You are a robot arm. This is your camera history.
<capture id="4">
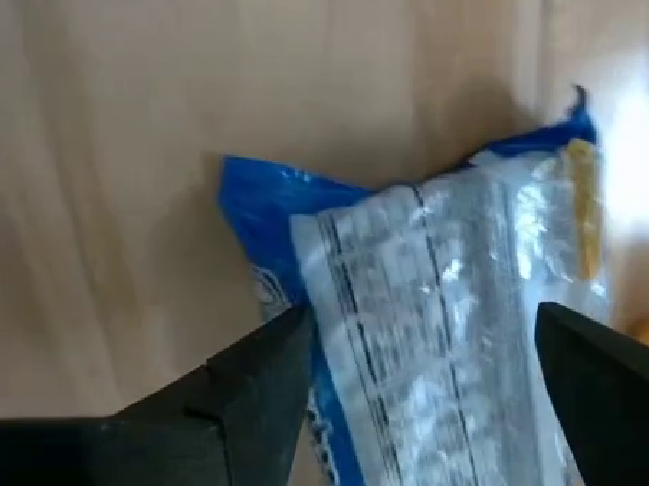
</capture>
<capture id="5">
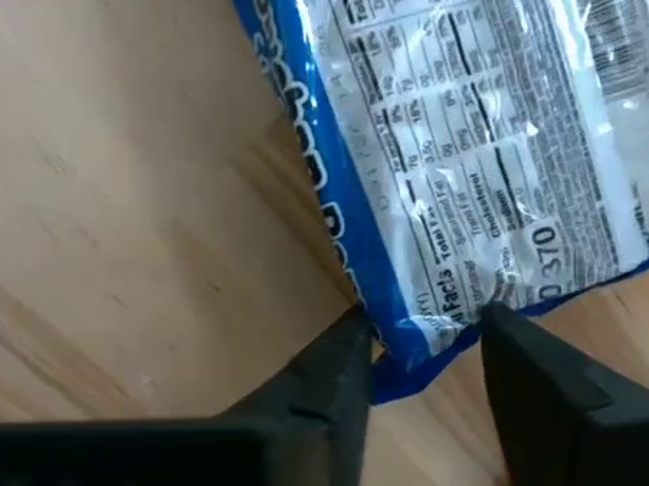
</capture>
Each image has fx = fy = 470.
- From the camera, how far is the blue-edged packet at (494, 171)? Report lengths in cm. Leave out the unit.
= 9.5
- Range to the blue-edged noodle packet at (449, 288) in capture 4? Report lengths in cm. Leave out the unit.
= 11.8
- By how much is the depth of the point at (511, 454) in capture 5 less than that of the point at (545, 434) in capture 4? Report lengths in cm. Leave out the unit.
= 5.3
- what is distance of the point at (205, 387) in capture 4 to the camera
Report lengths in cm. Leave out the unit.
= 6.8
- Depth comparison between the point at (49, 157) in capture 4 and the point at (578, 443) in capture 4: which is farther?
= point at (49, 157) in capture 4
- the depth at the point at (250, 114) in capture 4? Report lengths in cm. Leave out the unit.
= 12.0
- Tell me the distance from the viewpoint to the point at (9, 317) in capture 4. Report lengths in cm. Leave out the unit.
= 11.7
